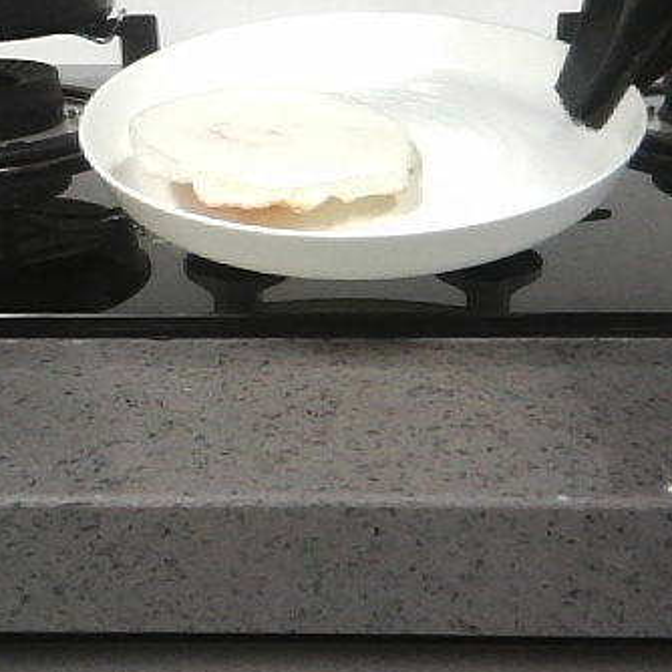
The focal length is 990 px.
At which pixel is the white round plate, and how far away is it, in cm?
(296, 135), 42.4 cm
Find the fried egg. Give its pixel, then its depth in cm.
(296, 135), 42.4 cm
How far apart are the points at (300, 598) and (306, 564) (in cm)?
1.0
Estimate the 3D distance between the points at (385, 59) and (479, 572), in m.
0.24
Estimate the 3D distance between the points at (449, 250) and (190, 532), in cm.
9.9
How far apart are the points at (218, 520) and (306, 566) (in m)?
0.03
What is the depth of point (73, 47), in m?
0.79
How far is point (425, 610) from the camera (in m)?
0.24
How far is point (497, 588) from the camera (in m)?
0.24
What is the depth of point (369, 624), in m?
0.24
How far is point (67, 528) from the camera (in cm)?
23.5
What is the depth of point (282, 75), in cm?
40.3
